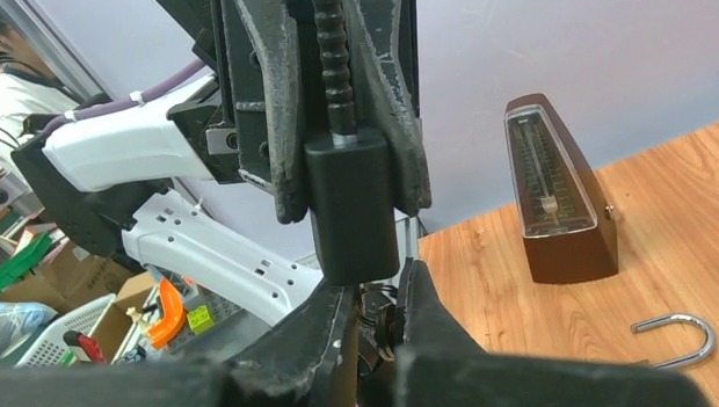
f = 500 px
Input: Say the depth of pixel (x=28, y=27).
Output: Approximately 64.1 cm
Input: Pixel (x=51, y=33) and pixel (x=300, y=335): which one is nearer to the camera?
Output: Pixel (x=300, y=335)
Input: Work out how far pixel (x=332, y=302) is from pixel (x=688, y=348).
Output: Approximately 43.5 cm
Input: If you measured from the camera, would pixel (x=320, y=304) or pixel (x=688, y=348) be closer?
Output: Pixel (x=320, y=304)
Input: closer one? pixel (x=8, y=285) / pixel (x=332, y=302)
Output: Pixel (x=332, y=302)
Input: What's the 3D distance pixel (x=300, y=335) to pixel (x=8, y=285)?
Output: Approximately 328.0 cm
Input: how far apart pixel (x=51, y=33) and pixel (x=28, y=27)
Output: Approximately 2.4 cm
